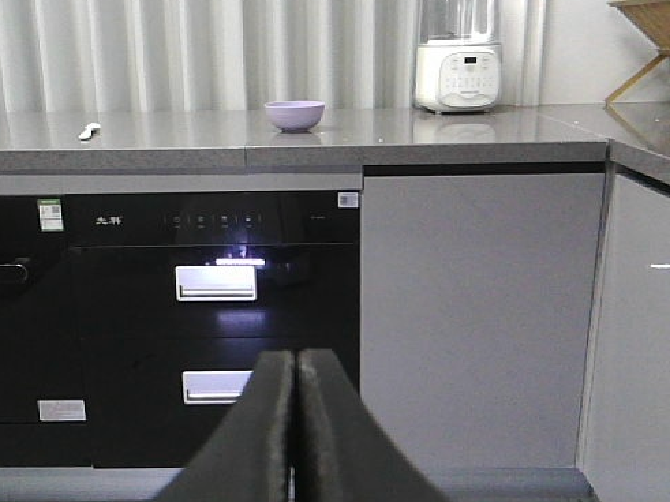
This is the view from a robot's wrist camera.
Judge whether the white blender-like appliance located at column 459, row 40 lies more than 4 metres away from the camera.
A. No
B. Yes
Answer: A
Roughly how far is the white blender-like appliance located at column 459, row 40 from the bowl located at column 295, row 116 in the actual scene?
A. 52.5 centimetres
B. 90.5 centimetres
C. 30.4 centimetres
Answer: A
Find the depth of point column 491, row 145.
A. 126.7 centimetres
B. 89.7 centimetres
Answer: A
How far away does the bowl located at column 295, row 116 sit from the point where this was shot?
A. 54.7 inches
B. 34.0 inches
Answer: A
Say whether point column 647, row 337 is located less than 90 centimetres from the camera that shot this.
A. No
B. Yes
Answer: A
